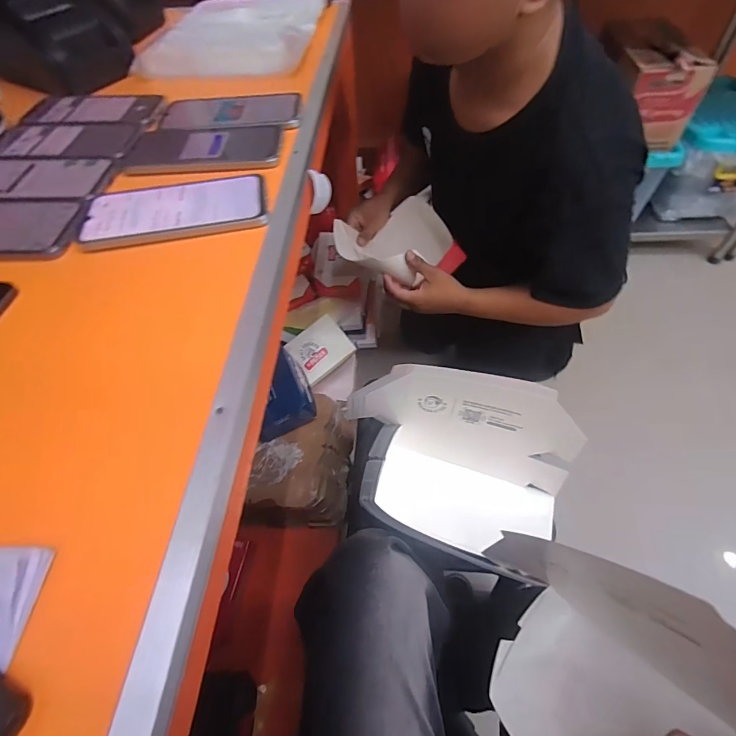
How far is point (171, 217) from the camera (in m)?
0.387
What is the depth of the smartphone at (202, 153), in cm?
45.9
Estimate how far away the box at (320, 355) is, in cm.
95.6
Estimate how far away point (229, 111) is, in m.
0.510
